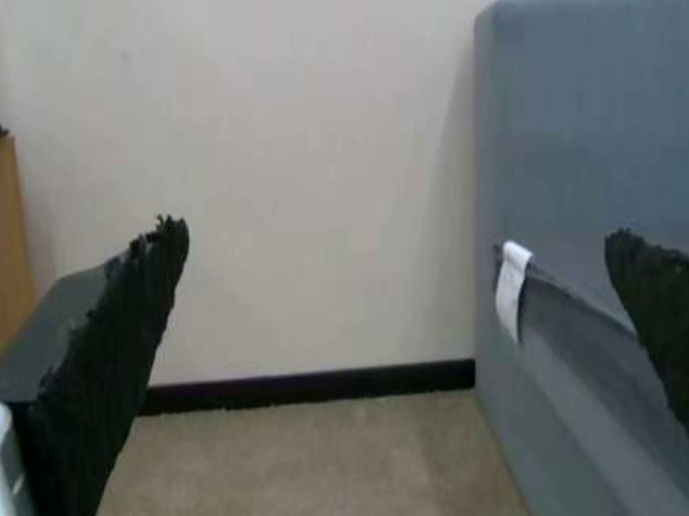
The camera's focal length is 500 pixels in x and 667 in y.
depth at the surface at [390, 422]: 97.2 cm
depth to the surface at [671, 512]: 36.8 cm
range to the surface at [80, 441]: 7.9 cm
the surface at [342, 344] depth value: 103.4 cm
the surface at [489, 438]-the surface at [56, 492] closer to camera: the surface at [56, 492]
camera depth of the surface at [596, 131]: 81.6 cm
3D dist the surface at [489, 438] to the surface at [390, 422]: 18.5 cm
